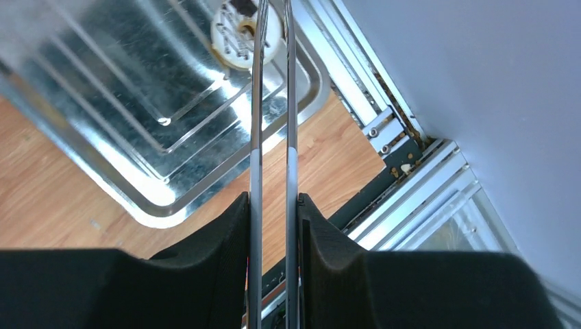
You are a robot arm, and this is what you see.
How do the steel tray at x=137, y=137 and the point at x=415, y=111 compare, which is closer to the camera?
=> The steel tray at x=137, y=137
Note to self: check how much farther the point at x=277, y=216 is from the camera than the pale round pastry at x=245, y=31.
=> 73mm
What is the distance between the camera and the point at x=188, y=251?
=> 78mm
